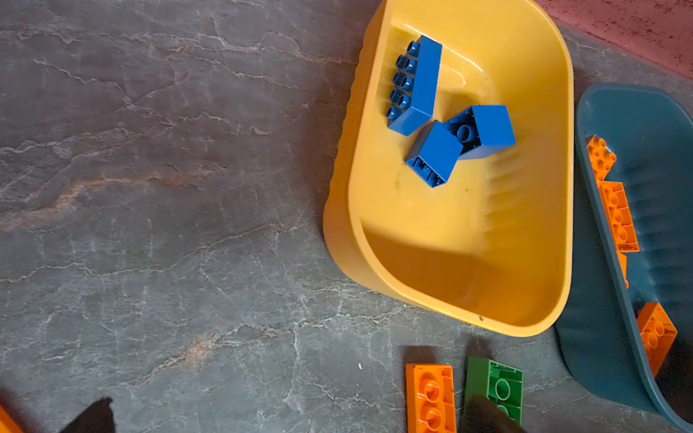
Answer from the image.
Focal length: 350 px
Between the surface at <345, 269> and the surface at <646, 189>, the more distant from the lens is the surface at <646, 189>.
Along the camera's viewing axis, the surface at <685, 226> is 38.0 cm out.
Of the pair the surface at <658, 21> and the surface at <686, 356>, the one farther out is the surface at <658, 21>.
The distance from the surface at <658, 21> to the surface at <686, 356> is 36.0 cm.
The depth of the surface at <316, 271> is 24.5 cm.
